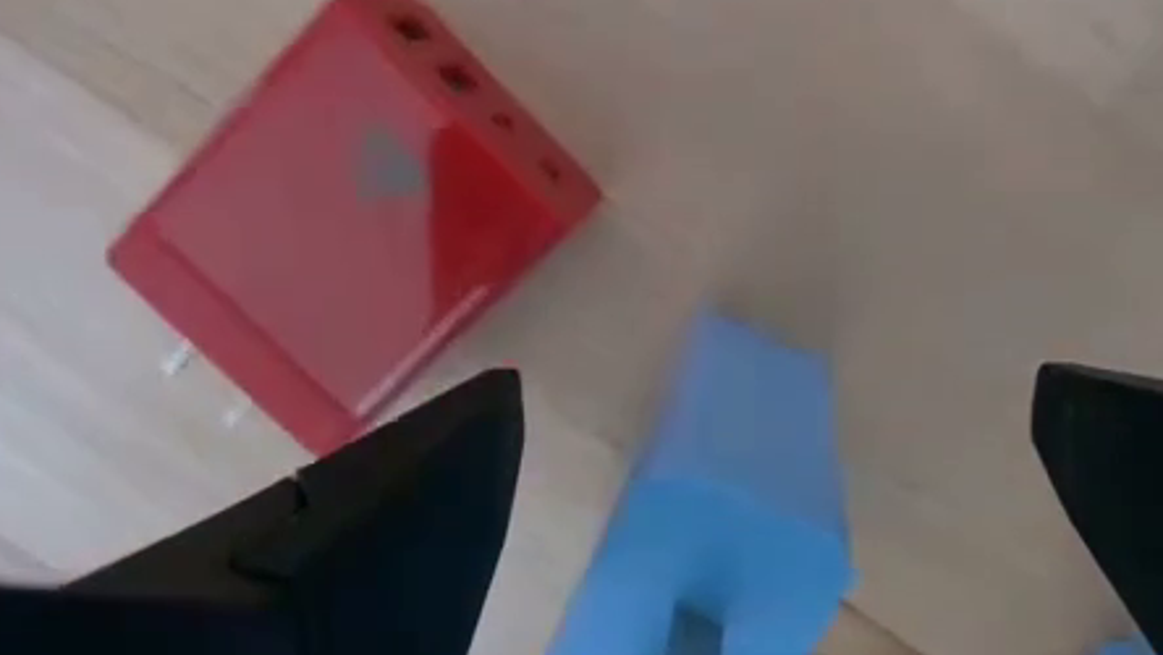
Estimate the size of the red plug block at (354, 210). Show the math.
Physical size: about 5.9 cm
Edges: (207, 358), (489, 76)
Size in pixels = sqrt((489 - 207)^2 + (358 - 76)^2) = 399 px
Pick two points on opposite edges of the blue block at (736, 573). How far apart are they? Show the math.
Physical size: about 2.8 cm
Edges: (614, 518), (833, 617)
Size in pixels = sqrt((833 - 614)^2 + (617 - 518)^2) = 240 px
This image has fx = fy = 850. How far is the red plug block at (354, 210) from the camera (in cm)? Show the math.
Distance = focal length * physical size / size in pixels = 850 * 5.9 / 399 = 12.6 cm
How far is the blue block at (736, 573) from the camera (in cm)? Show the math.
Distance = focal length * physical size / size in pixels = 850 * 2.8 / 240 = 9.9 cm
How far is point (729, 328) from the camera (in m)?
0.14
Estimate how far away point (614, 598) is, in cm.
9.8
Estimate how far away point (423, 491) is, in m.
0.08
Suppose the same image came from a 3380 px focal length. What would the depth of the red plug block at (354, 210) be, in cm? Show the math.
Distance = focal length * physical size / size in pixels = 3380 * 5.9 / 399 = 50.0 cm
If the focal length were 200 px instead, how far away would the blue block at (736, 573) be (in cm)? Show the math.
Distance = focal length * physical size / size in pixels = 200 * 2.8 / 240 = 2.3 cm
